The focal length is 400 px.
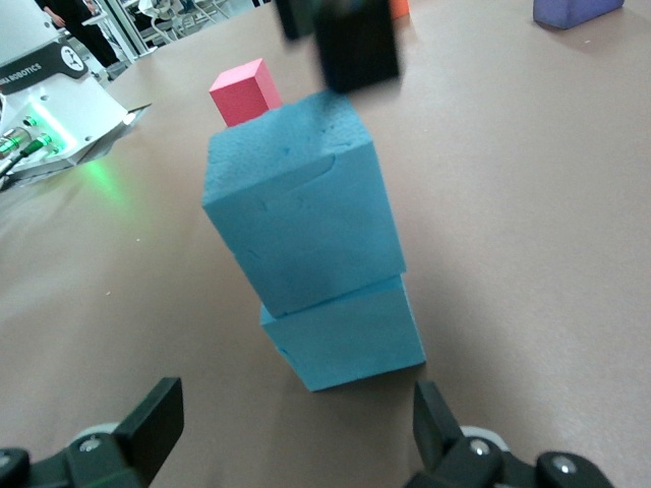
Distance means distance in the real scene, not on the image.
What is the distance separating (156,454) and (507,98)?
359 millimetres

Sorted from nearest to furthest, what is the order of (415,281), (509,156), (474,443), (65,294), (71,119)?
(474,443), (415,281), (509,156), (65,294), (71,119)

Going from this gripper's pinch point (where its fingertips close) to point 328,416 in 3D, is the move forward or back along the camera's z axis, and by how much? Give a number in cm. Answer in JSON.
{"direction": "forward", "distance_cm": 2.6}

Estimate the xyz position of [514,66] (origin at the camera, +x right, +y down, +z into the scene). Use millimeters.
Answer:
(180, -173, 378)

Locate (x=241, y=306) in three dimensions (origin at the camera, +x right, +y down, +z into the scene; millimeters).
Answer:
(-58, 41, 266)

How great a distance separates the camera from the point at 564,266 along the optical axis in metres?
0.20

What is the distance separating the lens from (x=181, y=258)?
33.1cm

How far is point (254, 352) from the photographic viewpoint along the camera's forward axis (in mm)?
234

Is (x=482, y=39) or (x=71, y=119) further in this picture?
(x=71, y=119)

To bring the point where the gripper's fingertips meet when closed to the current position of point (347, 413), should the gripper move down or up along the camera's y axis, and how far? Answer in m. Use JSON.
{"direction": "down", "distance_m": 0.021}

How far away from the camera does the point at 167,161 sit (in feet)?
1.64

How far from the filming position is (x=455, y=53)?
0.45m

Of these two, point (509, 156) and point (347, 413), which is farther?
point (509, 156)

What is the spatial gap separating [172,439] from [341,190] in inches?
4.20

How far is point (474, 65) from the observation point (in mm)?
406

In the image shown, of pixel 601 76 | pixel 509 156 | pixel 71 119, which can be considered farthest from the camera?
pixel 71 119

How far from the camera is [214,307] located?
0.899 feet

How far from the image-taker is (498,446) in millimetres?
104

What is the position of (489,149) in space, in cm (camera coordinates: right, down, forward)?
(12.2, -7.3, 29.7)

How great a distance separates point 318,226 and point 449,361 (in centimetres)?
10.3

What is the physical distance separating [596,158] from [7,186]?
2.699 ft

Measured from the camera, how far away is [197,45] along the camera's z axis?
100.9 centimetres

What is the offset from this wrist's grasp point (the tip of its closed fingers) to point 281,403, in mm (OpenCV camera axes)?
(-13, 22, 40)

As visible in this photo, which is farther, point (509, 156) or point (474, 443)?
point (509, 156)

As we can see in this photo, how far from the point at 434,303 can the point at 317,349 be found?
73 mm

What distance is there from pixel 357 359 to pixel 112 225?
347 millimetres

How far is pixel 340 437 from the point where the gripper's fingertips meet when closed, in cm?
3.7
